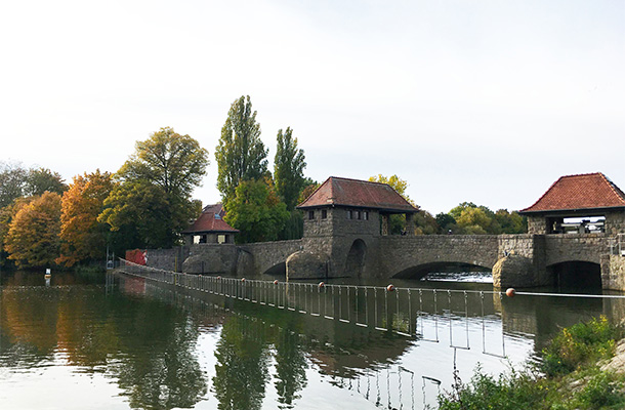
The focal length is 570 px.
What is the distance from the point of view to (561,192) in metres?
34.0

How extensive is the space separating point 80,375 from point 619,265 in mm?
26315

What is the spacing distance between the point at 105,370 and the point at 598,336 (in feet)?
38.7

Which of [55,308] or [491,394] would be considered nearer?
[491,394]

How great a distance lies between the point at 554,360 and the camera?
1177 centimetres

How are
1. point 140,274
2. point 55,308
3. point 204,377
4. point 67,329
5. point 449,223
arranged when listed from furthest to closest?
point 449,223, point 140,274, point 55,308, point 67,329, point 204,377

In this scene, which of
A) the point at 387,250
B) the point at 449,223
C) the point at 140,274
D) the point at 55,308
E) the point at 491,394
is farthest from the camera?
the point at 449,223

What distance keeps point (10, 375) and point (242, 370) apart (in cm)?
552

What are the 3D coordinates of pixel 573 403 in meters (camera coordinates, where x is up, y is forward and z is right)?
(-2.97, 8.50, 3.91)

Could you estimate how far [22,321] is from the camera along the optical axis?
2309 cm

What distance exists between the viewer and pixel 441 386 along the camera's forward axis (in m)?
12.1

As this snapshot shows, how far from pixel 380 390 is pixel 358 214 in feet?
109

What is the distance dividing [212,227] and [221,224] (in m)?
0.96

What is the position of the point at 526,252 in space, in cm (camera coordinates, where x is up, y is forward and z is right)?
(-281, 3338, 1258)

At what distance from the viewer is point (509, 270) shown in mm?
32531

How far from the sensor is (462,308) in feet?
81.7

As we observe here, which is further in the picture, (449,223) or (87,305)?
(449,223)

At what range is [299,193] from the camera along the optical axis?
6412 centimetres

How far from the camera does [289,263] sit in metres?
43.5

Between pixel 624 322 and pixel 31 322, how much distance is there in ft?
68.8

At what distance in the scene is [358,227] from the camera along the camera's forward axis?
147ft

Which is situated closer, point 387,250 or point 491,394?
point 491,394

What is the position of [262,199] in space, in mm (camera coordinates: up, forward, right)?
(574, 57750, -5063)
